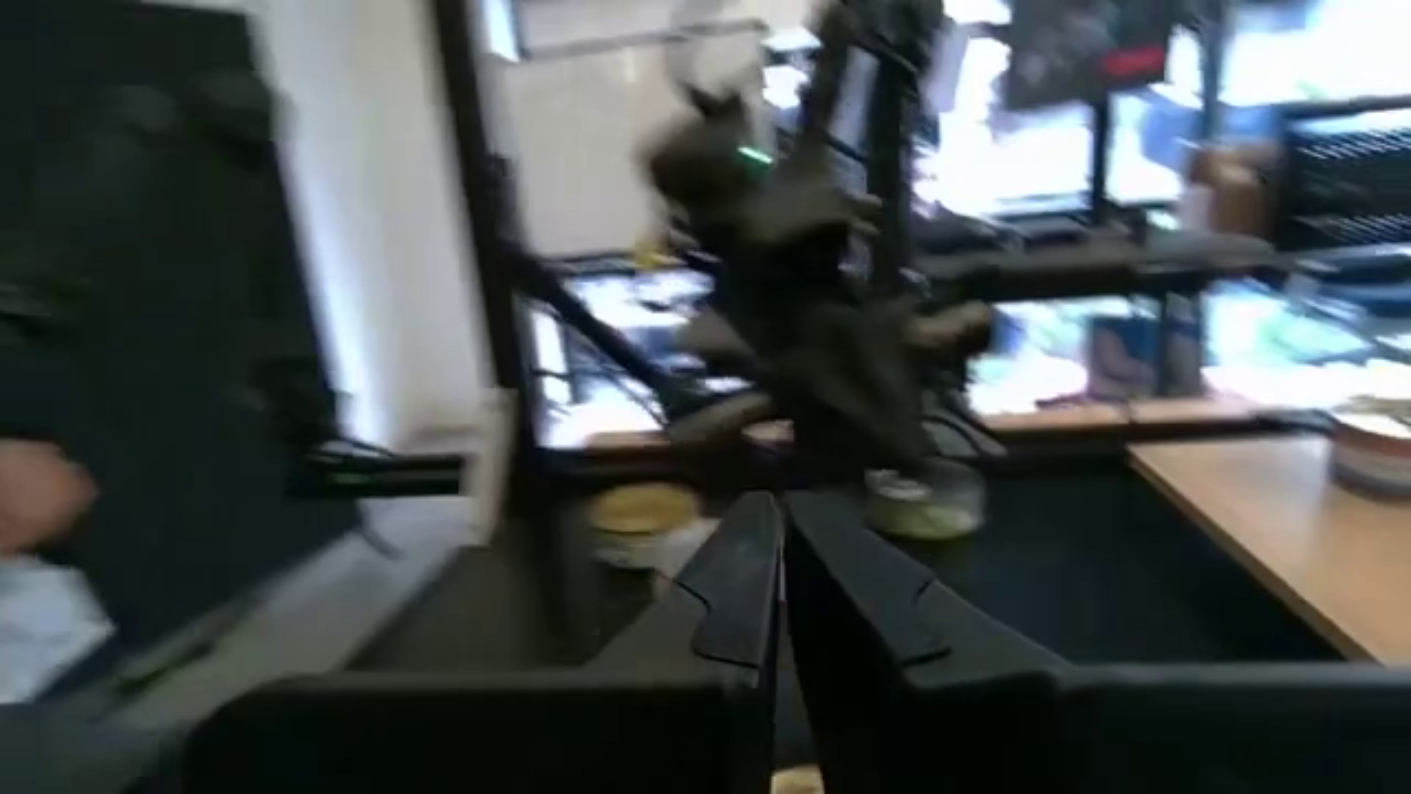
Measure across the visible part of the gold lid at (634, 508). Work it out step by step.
Physical size ≈ 8.5 cm
Edges: (591, 508), (697, 508)
Apparent size = 697 − 591 = 106 px
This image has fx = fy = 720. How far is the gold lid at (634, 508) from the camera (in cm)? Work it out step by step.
Depth = focal length × physical size ÷ apparent size = 720 × 8.5 ÷ 106 = 57.7 cm
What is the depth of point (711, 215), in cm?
33.4
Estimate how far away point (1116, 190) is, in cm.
115.8
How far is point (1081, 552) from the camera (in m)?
0.50
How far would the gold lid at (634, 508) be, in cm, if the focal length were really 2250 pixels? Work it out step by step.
Depth = focal length × physical size ÷ apparent size = 2250 × 8.5 ÷ 106 = 180.4 cm
